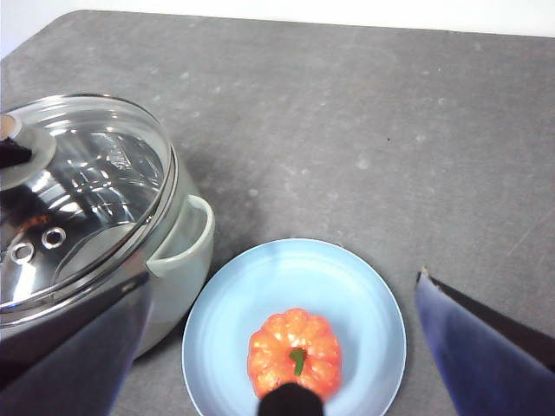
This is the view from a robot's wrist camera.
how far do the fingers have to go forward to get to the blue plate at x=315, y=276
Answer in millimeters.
Looks like 234 millimeters.
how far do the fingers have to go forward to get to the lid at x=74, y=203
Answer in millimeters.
Looks like 285 millimeters.
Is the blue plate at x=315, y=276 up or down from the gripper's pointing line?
Move down.
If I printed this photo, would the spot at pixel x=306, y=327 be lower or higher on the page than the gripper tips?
In the photo, the spot at pixel x=306, y=327 appears lower than the gripper tips.
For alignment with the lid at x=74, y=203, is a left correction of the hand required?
Yes
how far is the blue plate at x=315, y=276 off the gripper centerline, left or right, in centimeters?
3.2 centimeters right, roughly.
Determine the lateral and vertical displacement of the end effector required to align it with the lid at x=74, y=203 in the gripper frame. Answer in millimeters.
Shift 228 millimeters left and 79 millimeters down.
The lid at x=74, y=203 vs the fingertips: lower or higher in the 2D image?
The lid at x=74, y=203 is higher in the 2D image.
